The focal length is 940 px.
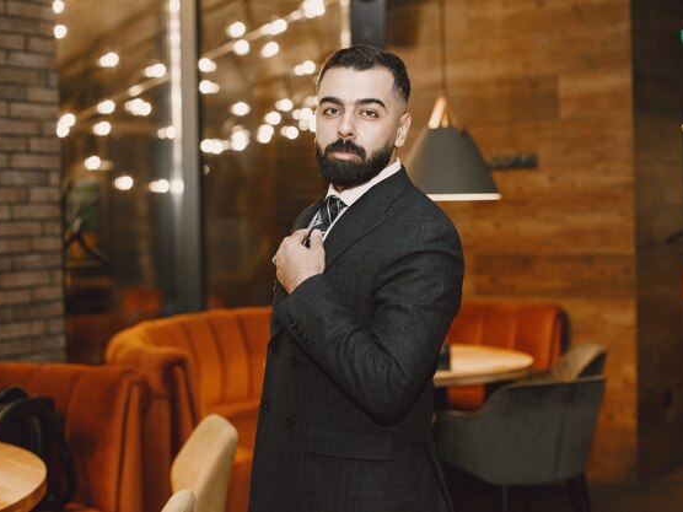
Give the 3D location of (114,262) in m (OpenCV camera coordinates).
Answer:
(-1.22, 0.03, 5.04)

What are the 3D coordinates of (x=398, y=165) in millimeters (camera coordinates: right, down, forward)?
(99, -158, 1637)

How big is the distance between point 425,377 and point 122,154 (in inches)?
153

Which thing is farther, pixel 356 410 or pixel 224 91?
pixel 224 91

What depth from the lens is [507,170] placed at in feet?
18.2

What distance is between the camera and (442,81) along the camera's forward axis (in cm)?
581

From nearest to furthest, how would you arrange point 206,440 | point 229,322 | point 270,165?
1. point 206,440
2. point 229,322
3. point 270,165

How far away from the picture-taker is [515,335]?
5.32 metres

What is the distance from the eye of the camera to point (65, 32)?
15.2ft

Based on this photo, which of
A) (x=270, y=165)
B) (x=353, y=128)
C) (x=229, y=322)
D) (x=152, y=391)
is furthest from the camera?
(x=270, y=165)

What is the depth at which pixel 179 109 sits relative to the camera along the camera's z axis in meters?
5.26

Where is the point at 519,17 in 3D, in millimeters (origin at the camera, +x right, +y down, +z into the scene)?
(1031, -1385, 5478)

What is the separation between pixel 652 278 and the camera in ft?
17.3

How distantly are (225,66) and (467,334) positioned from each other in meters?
2.12

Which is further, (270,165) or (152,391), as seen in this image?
(270,165)

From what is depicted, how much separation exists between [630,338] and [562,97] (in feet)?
4.61

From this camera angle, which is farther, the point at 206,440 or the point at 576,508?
the point at 576,508

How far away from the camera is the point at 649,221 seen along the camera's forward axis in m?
5.25

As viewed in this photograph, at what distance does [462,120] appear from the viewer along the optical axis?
574 centimetres

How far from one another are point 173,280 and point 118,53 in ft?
4.24

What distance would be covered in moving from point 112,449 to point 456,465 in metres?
1.44

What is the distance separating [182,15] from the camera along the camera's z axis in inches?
206

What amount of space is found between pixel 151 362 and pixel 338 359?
2.23 metres
